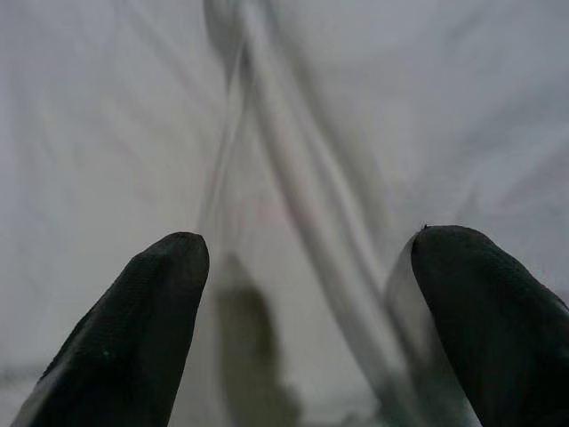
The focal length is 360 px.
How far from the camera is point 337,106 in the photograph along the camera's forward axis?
0.126m

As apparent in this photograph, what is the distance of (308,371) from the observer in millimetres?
118

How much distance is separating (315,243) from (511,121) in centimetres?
7.2

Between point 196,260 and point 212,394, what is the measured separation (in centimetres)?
5.5

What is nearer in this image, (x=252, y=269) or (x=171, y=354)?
(x=171, y=354)

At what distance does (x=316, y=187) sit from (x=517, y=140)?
0.211 ft

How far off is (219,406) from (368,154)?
98 mm

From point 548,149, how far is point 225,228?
0.110 meters

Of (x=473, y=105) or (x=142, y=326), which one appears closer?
(x=142, y=326)

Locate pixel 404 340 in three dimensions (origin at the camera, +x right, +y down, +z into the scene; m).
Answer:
(0.035, 0.038, 0.106)

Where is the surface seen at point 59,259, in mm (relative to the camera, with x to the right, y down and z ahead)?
(-95, 19, 149)

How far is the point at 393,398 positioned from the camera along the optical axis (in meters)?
0.106

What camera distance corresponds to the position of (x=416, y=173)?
0.368 feet

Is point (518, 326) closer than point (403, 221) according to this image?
Yes

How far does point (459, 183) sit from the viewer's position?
0.356ft

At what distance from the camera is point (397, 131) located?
11.6 centimetres

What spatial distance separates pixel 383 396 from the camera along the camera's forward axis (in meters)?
0.108

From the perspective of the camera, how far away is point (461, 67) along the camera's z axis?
11.4 cm

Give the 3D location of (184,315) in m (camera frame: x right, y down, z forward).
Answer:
(-0.024, 0.023, 0.083)

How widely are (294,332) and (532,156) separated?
0.092 meters

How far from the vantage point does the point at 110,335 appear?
0.198ft
